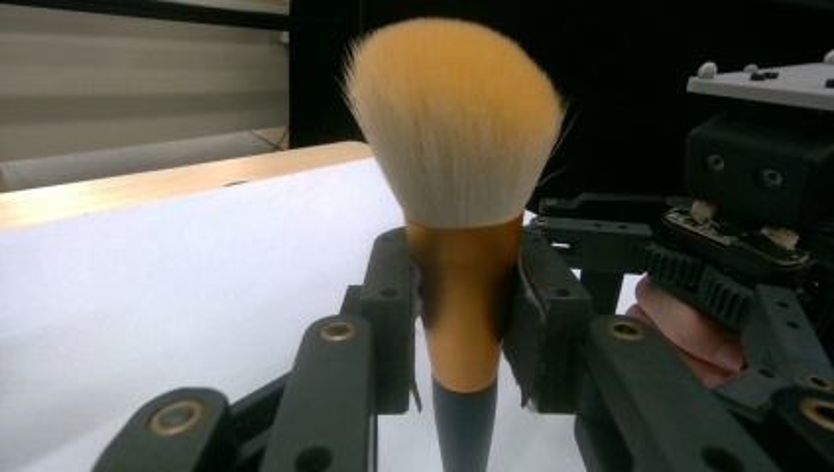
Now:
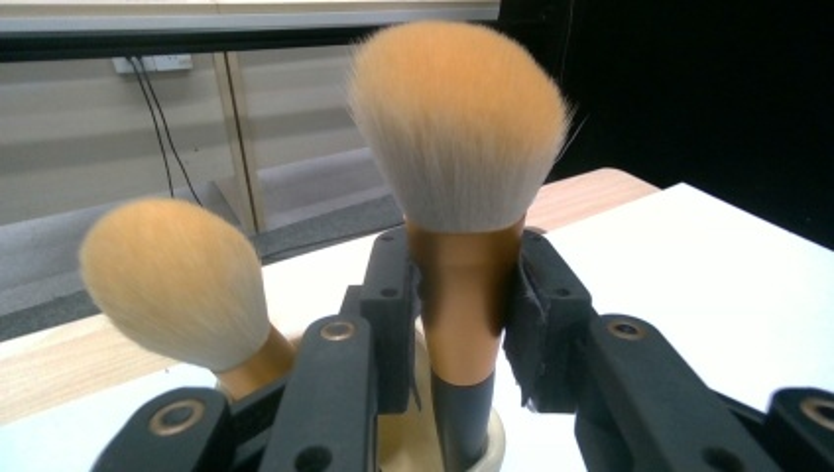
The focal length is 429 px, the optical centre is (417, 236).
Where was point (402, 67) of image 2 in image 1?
moved
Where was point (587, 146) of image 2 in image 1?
hidden
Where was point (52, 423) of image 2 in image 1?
out of view
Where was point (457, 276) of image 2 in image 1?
moved
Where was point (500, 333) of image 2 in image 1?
on the gripper
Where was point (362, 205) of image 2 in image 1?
hidden
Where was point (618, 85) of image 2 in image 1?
hidden
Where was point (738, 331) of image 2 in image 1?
hidden
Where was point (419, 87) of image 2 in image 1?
moved
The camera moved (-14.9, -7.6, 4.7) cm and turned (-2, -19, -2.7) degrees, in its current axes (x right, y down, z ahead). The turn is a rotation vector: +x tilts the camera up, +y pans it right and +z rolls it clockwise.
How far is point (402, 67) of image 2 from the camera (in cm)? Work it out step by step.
In image 1: it moved, so can't triangulate
Estimated depth: about 6.8 cm
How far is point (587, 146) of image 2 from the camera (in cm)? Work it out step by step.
In image 1: hidden, so can't triangulate
Estimated depth: about 138.9 cm
